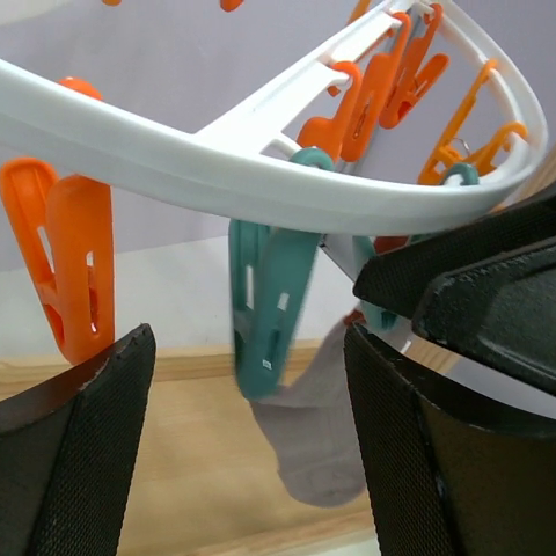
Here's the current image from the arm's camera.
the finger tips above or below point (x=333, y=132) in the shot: below
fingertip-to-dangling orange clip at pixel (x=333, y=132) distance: 8.2 centimeters
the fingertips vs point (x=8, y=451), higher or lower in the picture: higher
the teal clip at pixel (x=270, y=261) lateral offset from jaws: 0.7 centimeters to the right
